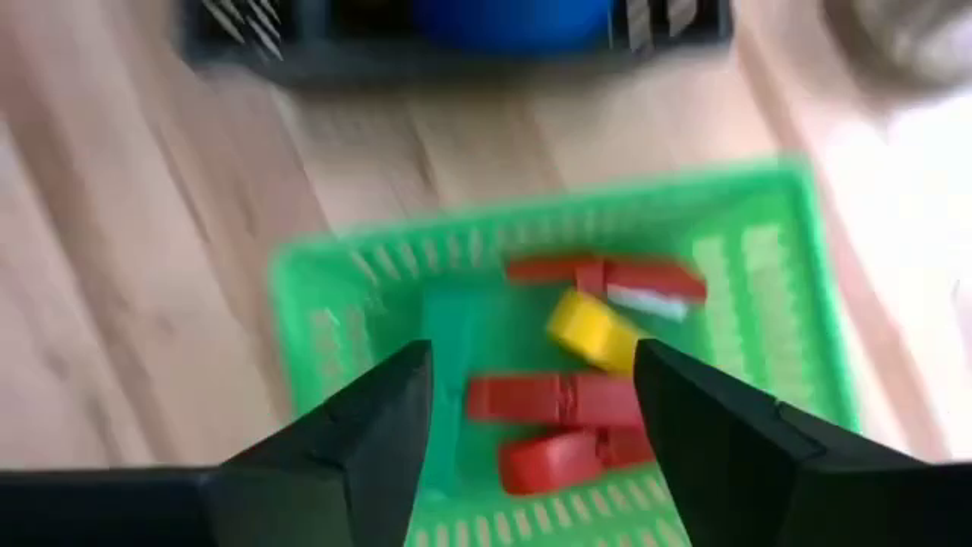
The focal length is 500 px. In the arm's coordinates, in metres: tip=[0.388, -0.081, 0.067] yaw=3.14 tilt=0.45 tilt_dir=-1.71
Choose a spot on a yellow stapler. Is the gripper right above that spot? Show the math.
Yellow stapler: at (591, 330)
Spot straight below the gripper: (511, 340)
Error right in the image ~ 0.027 m
Error up in the image ~ 0.004 m
Image right, in the arm's axes = (cos(yaw), sin(yaw)) = (cos(3.14), sin(3.14)) = (-1.000, 0.002)
Image up, in the arm's axes = (-sin(yaw), cos(yaw)) = (-0.002, -1.000)
Move = error right * image right + error up * image up = 0.027 * (-1.000, 0.002) + 0.004 * (-0.002, -1.000) = (-0.027, -0.004) m
Target = tip + move = (0.388, -0.081) + (-0.027, -0.004) = (0.361, -0.085) m
Distance to move = sqrt((-0.027)**2 + (-0.004)**2) = 0.027 m
Lined up (within 0.02 m)? 0.027 >= 0.02, so no
